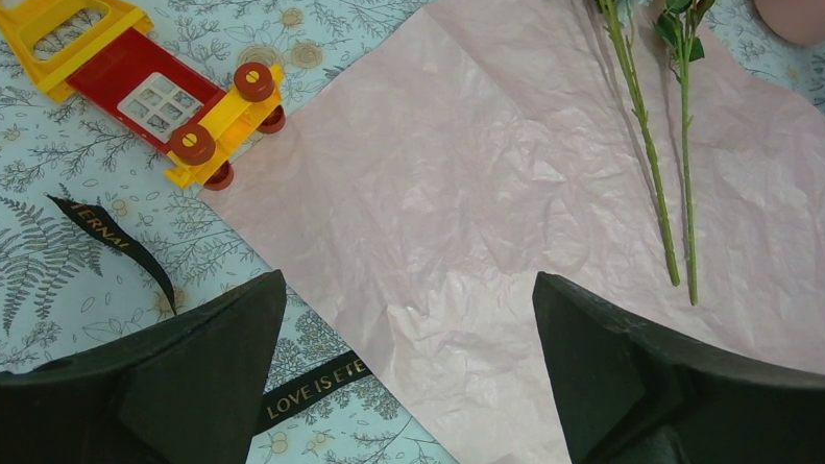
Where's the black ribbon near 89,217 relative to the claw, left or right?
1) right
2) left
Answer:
2
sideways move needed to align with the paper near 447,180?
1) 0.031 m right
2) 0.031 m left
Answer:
1
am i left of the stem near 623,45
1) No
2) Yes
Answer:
2
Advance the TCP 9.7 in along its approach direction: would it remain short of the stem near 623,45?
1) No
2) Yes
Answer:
2
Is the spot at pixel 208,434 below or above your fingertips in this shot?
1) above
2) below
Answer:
2
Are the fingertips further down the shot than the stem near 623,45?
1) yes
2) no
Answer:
1
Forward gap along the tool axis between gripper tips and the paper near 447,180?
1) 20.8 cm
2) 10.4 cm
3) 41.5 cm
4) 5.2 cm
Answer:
1
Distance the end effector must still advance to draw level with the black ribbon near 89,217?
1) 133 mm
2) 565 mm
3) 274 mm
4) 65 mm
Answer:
1
